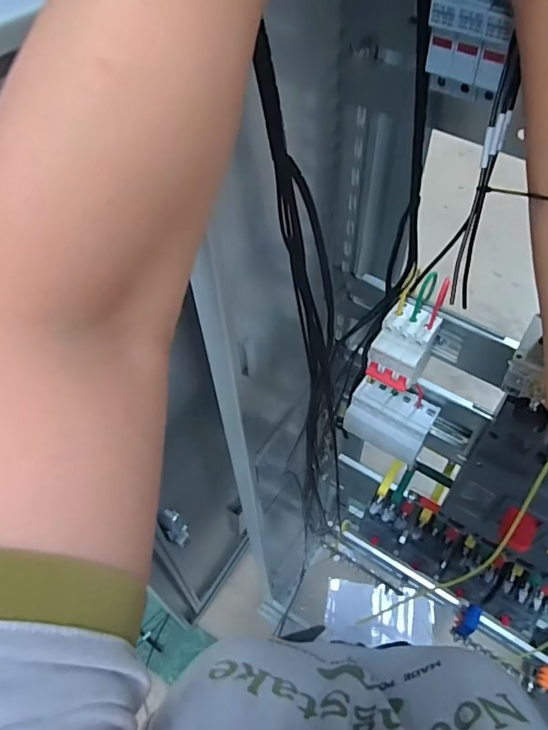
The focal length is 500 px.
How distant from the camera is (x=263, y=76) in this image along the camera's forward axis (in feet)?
0.97

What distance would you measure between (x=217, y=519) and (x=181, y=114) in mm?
1150

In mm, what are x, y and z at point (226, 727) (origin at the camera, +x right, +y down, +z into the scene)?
(-18, 160, 225)

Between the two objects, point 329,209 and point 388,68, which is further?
point 329,209

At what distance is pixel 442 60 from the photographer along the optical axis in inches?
12.44

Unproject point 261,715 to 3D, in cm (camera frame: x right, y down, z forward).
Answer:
(-0.3, 16.1, 23.2)

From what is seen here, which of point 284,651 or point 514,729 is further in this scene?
point 284,651

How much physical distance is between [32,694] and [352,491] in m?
0.88

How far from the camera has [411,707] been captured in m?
0.26

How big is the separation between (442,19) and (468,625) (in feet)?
3.58

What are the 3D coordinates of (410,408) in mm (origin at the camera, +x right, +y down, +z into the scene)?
(186, 57, 641)

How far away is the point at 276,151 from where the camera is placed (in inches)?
12.99

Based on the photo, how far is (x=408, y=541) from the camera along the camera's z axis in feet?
2.81

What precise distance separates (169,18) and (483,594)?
2.903 ft

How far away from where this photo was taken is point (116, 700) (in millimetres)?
158

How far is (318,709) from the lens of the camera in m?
0.24

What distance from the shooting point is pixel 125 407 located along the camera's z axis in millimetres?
183

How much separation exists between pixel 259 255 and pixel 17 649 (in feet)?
1.25

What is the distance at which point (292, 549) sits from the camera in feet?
3.96

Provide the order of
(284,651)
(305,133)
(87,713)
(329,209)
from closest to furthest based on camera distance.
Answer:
(87,713) < (284,651) < (305,133) < (329,209)

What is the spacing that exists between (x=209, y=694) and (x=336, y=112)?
1.520ft

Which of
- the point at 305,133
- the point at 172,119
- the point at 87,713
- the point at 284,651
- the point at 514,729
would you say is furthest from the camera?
the point at 305,133

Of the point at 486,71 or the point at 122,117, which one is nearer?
the point at 122,117
